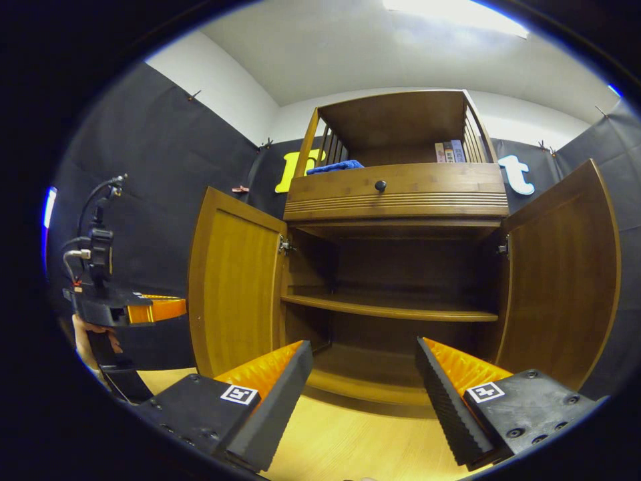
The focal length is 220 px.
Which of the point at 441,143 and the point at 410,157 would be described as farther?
the point at 410,157

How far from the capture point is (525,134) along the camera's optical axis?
795mm

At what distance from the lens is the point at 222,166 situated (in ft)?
3.534

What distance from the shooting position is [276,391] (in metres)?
0.078

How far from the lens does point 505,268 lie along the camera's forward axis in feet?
0.999

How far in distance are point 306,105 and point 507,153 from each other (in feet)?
6.734

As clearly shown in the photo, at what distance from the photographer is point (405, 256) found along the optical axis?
28.56 inches

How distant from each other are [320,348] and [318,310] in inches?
7.07

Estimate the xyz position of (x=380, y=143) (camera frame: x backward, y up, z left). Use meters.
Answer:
(-0.897, 0.532, -0.264)

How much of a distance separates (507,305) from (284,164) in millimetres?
1303

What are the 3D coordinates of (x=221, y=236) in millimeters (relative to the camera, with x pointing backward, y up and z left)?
(-397, 11, 200)

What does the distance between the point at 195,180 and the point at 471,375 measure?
120.3cm

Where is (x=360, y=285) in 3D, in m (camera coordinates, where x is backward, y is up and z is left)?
(-0.781, -0.194, -0.147)

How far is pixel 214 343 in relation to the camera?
0.345 metres

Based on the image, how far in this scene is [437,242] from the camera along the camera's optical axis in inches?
26.72

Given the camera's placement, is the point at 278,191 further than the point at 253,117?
No

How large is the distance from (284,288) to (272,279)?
2.00 inches

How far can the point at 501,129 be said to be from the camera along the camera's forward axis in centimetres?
88.7

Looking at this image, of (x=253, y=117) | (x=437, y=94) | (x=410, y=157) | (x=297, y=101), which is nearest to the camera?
(x=437, y=94)

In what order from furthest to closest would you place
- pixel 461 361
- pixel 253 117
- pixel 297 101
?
pixel 297 101, pixel 253 117, pixel 461 361

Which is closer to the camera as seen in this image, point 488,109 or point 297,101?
point 488,109

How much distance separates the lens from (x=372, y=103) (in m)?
0.648

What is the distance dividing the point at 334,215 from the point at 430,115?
0.632 m
